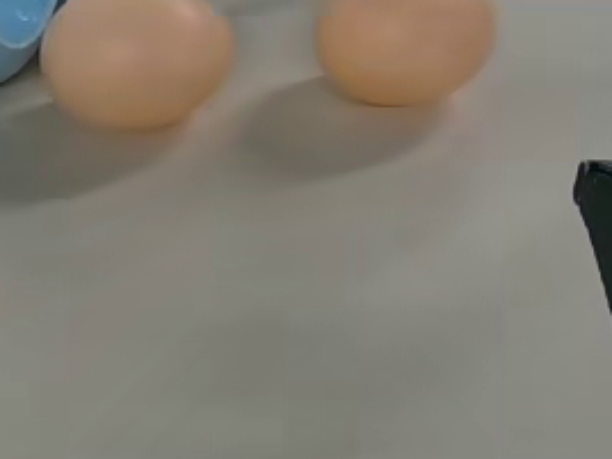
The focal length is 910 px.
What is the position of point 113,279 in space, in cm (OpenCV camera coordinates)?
(-4.2, 1.1, 19.3)

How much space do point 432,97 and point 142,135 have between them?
0.253 ft

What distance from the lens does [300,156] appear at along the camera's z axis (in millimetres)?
229

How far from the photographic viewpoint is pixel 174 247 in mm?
202

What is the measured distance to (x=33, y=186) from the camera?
0.213 meters

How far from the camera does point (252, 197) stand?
0.709ft

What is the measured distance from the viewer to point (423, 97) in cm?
23.6

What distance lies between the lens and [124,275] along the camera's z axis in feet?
0.637

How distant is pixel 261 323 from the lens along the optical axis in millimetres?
187

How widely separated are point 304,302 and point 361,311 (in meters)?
0.012

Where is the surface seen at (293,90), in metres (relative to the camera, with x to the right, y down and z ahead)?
(-0.004, -0.039, 0.251)

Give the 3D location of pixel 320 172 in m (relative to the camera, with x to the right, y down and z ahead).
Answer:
(0.003, -0.015, 0.224)

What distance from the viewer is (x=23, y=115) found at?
9.17 inches

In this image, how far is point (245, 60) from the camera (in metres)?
0.261
